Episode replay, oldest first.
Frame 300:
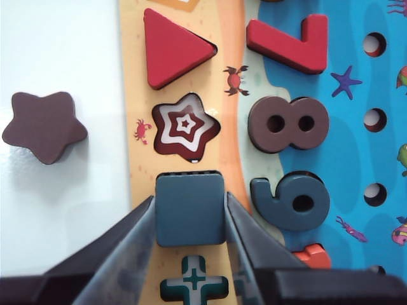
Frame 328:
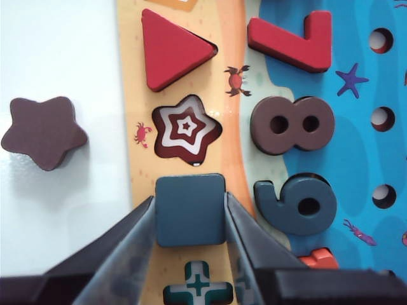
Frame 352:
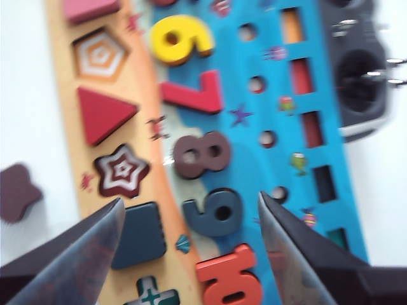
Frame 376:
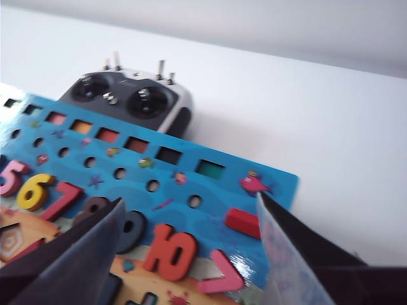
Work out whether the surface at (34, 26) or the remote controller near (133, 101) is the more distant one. the surface at (34, 26)
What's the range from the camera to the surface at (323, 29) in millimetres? 446 millimetres
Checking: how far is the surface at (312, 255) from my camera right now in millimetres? 73 millimetres
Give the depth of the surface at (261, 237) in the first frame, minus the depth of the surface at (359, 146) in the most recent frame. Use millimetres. -273 millimetres
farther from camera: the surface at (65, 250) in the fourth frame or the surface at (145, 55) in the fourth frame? the surface at (145, 55) in the fourth frame
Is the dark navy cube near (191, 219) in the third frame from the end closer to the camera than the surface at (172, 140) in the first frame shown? yes
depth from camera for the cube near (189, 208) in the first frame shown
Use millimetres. 110 millimetres
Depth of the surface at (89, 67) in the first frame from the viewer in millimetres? 154 millimetres
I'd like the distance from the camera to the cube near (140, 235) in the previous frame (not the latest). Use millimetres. 175 millimetres
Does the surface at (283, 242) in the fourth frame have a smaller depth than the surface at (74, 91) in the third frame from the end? yes
